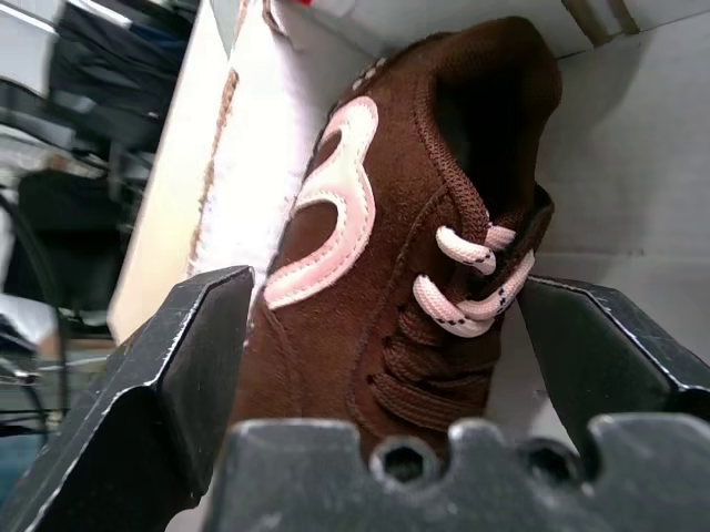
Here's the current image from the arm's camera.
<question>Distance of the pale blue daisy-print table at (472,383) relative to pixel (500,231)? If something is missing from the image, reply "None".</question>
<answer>None</answer>
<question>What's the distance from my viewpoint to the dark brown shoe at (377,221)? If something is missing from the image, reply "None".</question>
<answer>~105 millimeters</answer>
